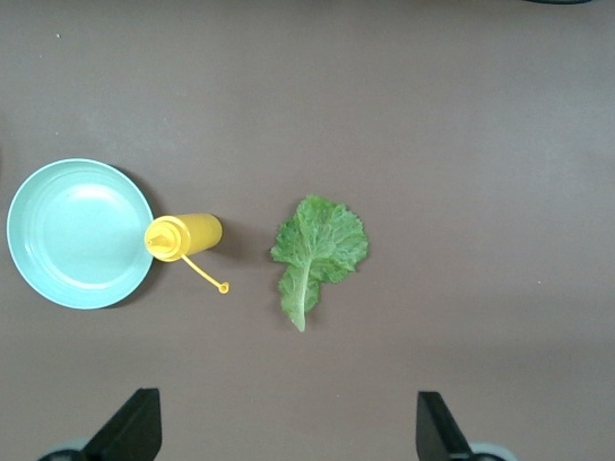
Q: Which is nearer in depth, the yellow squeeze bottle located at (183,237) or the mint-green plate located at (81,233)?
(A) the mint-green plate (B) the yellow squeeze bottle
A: B
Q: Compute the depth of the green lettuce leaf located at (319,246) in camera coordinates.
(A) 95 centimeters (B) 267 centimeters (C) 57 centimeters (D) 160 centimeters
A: C
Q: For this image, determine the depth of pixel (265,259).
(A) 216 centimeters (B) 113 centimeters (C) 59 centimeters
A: C
